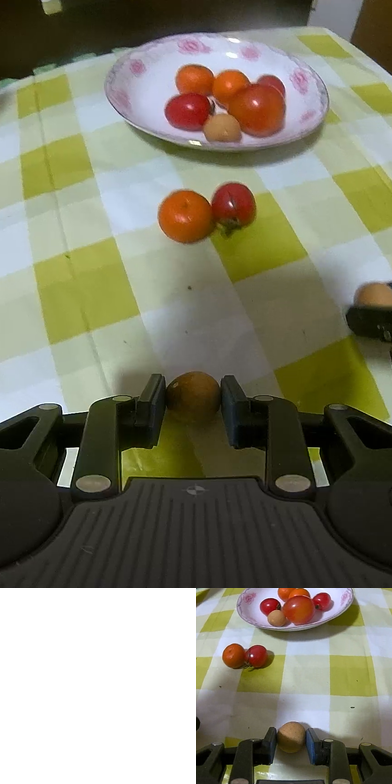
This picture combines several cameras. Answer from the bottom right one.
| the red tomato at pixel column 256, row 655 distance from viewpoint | 20 cm |
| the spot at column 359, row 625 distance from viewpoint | 23 cm |
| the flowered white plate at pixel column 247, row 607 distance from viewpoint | 25 cm |
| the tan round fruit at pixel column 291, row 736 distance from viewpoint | 13 cm |
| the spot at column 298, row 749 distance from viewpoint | 13 cm |
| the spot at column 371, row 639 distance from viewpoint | 21 cm |
